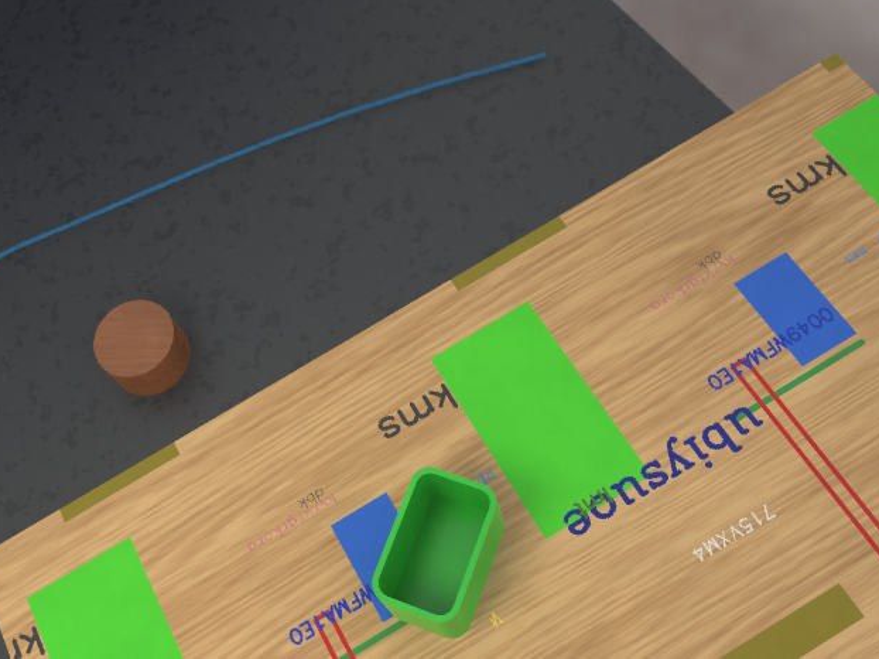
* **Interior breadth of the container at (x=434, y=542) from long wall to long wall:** 4.1 cm
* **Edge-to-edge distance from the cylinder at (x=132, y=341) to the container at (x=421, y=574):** 17.4 cm
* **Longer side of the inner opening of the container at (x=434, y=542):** 6.8 cm
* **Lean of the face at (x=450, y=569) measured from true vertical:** 90°
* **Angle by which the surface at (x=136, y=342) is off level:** 0°
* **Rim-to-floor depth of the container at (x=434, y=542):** 4.4 cm
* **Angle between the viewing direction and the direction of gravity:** 25°
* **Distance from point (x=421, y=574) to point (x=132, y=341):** 22.2 cm
